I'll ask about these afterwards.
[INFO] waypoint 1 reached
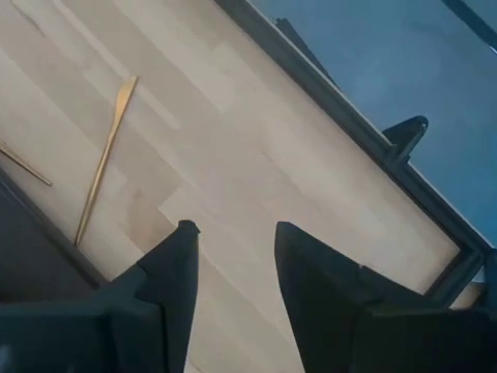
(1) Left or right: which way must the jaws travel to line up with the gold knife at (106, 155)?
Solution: left
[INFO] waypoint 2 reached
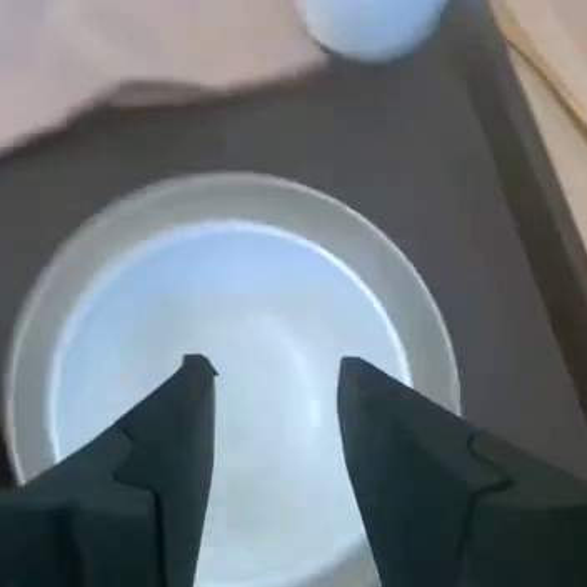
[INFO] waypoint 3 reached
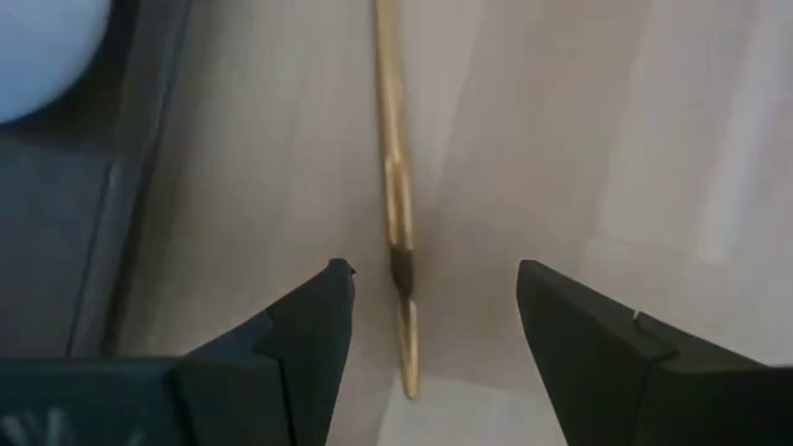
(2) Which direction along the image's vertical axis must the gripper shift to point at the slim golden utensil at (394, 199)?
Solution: up
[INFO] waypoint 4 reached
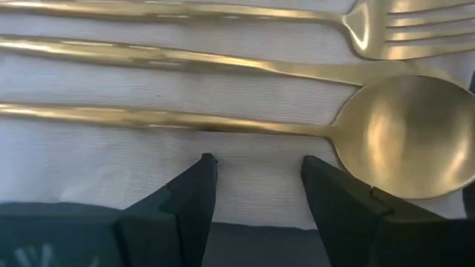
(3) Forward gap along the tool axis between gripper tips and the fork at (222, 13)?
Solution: 2 cm
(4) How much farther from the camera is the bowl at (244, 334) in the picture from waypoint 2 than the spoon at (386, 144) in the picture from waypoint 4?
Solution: 19 cm
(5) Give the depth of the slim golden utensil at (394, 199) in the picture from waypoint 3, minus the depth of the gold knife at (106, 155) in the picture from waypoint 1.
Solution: -28 cm
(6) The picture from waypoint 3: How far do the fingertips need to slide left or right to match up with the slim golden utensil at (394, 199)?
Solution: left 1 cm
